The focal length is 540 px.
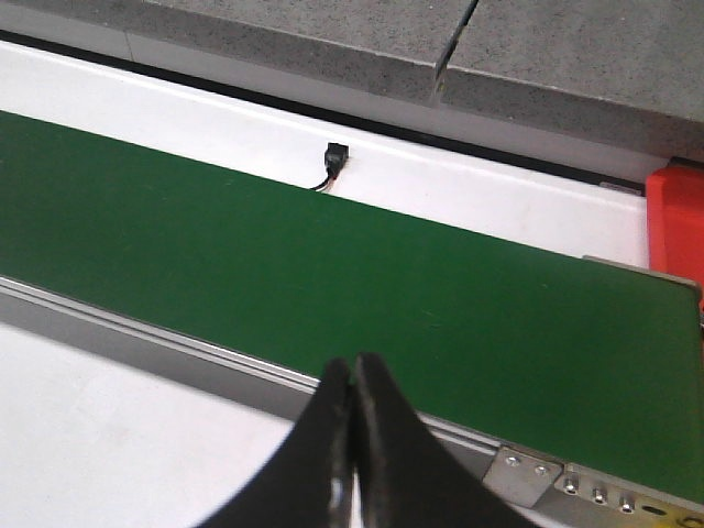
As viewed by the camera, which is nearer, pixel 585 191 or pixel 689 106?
pixel 689 106

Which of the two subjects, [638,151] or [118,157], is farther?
[638,151]

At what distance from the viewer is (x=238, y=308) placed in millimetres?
345

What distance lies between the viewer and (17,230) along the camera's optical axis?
1.263 ft

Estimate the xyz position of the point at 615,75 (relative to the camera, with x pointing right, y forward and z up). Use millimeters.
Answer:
(236, 485, 156)

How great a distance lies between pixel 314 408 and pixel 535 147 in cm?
49.4

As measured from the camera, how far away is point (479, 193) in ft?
1.703

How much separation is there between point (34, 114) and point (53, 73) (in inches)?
3.18

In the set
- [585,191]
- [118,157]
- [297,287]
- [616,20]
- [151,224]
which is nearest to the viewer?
[297,287]

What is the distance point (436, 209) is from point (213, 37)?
0.944ft

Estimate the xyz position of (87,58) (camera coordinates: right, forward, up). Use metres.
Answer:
(-0.314, 0.657, 0.231)

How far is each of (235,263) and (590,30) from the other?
0.425 metres

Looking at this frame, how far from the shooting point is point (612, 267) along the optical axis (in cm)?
37.3

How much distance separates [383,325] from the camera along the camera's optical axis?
34.0 cm

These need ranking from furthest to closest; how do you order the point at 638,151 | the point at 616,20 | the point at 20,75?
1. the point at 20,75
2. the point at 616,20
3. the point at 638,151

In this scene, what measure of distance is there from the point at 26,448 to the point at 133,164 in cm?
21.5

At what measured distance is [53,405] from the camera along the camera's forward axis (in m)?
0.374

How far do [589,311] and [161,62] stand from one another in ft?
1.721

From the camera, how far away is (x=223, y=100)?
0.608 m

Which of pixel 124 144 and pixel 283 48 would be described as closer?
pixel 124 144

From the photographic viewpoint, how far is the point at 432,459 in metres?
0.074

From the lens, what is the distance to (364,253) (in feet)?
1.237

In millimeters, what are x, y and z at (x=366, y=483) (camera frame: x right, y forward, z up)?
(3, 86, -37)
